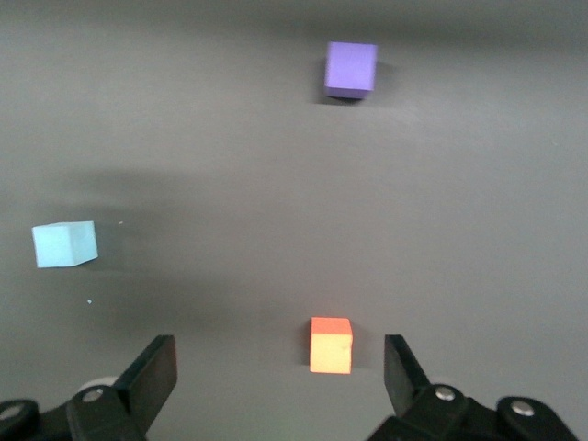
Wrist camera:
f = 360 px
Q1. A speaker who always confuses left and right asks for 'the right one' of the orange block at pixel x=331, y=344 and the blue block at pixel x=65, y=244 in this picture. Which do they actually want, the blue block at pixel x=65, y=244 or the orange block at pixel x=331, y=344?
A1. the blue block

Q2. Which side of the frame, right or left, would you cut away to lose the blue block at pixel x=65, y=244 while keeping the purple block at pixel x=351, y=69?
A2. left

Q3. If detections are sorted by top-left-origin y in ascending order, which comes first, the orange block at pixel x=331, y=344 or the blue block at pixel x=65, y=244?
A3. the blue block

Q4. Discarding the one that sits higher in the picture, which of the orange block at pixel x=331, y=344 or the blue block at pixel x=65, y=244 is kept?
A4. the orange block

